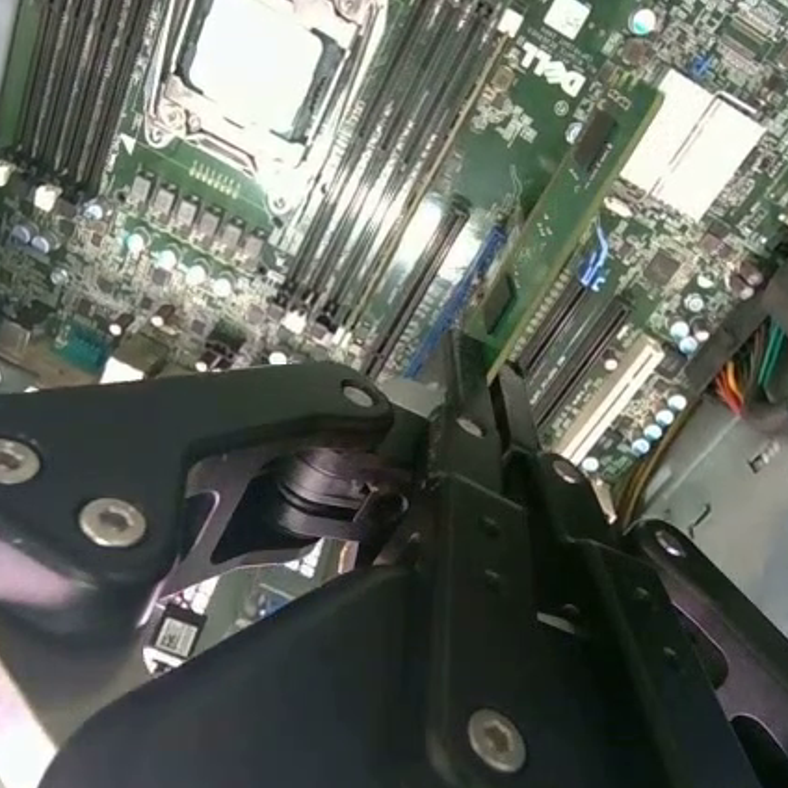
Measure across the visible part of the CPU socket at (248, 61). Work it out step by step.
Physical size ≈ 6.8 cm
Edges: (180, 32), (347, 104)
Size in the image = √((347 - 180)² + (104 - 32)²) = 182 px
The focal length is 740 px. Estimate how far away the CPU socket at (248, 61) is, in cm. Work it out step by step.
Depth = focal length · physical size / size in the image = 740 · 6.8 / 182 = 27.6 cm
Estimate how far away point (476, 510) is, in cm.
9.8
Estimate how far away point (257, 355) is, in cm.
35.0
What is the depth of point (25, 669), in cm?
6.7
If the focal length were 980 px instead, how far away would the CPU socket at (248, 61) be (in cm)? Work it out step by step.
Depth = focal length · physical size / size in the image = 980 · 6.8 / 182 = 36.6 cm
